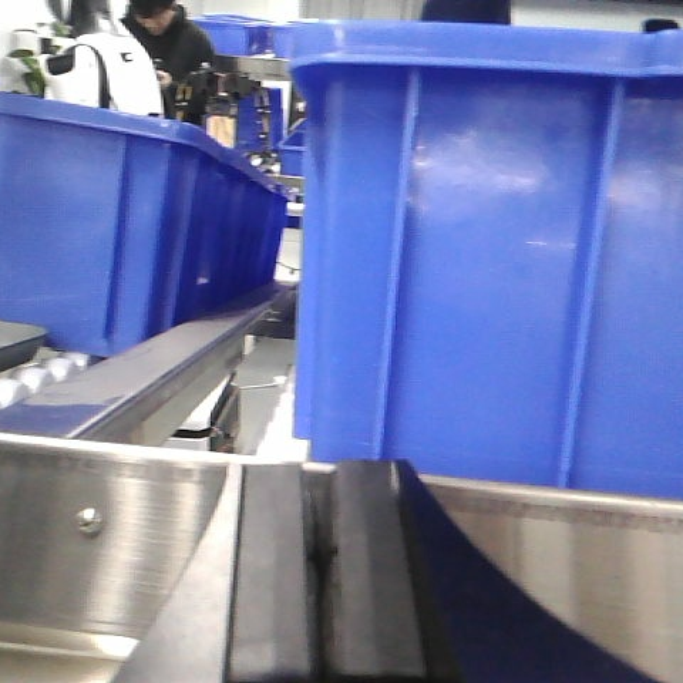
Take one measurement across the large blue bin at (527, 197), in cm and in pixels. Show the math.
Physical span: about 15.3 cm
Edges: (527, 29), (527, 481)
Span in the image = 481 - 29 = 452 px
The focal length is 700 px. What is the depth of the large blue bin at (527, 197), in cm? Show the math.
Depth = focal length * physical span / span in the image = 700 * 15.3 / 452 = 23.7 cm
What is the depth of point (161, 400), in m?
0.419
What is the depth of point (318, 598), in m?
0.084
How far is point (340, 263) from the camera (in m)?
0.256
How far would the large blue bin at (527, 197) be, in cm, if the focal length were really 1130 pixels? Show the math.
Depth = focal length * physical span / span in the image = 1130 * 15.3 / 452 = 38.2 cm
